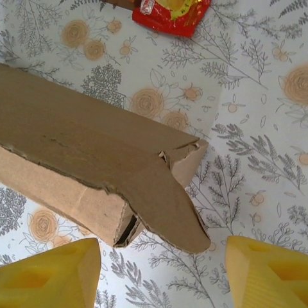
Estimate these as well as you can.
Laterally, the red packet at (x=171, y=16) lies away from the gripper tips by 1.5 centimeters to the right.
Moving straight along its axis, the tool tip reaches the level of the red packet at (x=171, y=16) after 26.1 centimeters.
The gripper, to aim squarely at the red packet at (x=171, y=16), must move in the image up.
